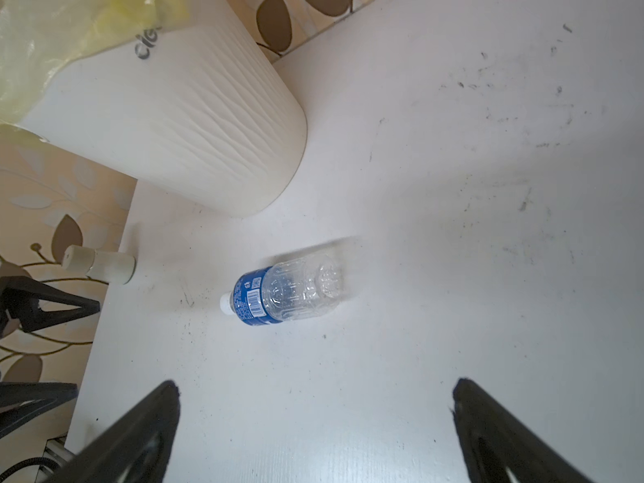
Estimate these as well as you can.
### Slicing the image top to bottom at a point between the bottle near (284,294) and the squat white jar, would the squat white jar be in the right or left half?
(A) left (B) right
(A) left

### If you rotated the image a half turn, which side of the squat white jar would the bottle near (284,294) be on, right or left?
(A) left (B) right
(A) left

